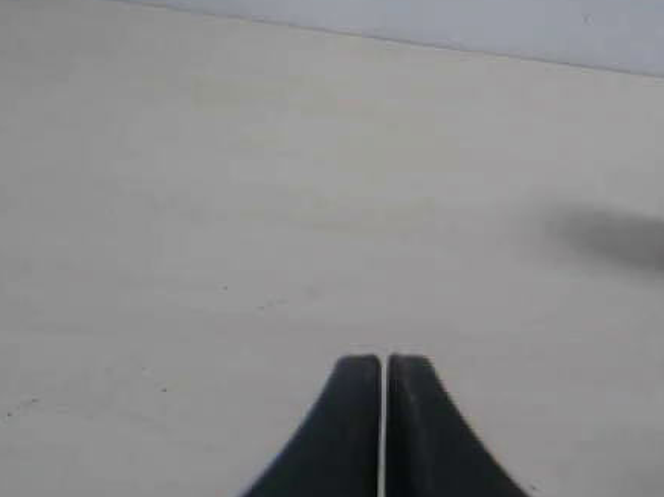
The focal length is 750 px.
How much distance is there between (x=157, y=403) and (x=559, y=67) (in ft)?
1.618

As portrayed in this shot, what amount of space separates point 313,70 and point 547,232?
244mm

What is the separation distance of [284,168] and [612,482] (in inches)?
10.56

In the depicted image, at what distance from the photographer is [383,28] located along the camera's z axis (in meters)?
0.650

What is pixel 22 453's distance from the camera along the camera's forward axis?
0.308 meters

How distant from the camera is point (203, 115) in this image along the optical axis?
1.723 ft

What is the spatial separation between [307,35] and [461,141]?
19.5cm

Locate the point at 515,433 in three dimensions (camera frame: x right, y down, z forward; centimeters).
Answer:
(8.2, 8.3, 33.8)

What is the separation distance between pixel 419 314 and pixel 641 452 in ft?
0.403

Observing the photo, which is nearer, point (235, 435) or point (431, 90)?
point (235, 435)

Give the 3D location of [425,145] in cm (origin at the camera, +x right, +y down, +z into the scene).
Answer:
(6.6, -7.4, 52.9)

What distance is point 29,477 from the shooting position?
300 millimetres

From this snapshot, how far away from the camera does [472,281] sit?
417 millimetres

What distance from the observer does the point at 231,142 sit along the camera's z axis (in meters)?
0.501

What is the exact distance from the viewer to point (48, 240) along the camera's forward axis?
40.7 centimetres

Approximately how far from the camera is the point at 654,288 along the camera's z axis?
16.95 inches

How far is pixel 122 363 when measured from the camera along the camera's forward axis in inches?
13.68

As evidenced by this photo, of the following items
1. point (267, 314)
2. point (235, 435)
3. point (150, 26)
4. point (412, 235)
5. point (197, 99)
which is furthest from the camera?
point (150, 26)

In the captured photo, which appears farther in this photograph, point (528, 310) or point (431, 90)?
point (431, 90)

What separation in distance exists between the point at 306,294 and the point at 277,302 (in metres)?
0.016

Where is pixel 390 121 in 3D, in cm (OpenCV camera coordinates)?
(4.3, -9.5, 55.1)

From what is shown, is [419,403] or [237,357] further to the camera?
[237,357]

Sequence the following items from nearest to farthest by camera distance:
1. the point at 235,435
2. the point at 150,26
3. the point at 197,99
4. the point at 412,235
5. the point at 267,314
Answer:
the point at 235,435 → the point at 267,314 → the point at 412,235 → the point at 197,99 → the point at 150,26
